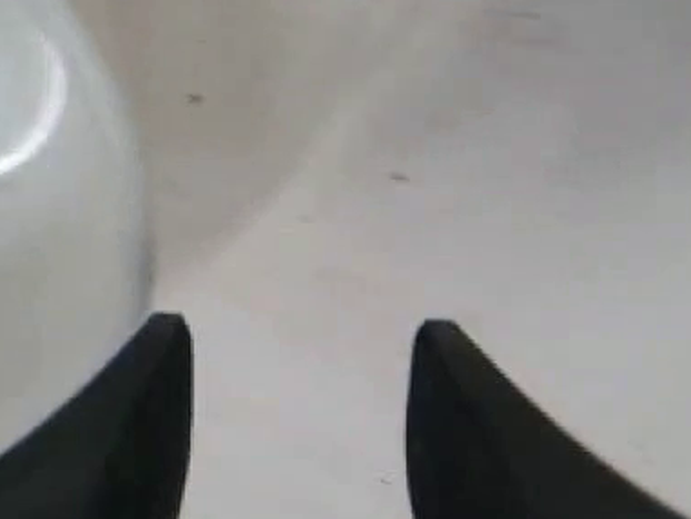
Q: distance camera pixel x=115, y=140
A: 6.7 inches.
Q: How far is pixel x=434, y=166 beyond pixel x=419, y=452 as seen from the camera?
A: 2.1 inches.
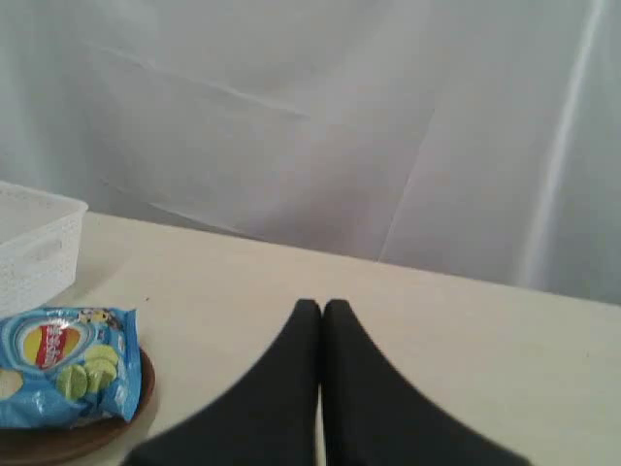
Q: distance camera pixel x=395, y=303
A: 24.3 inches.
Q: How far is pixel x=379, y=210 beyond pixel x=347, y=16 as seen from the camera?
A: 5.5 inches.
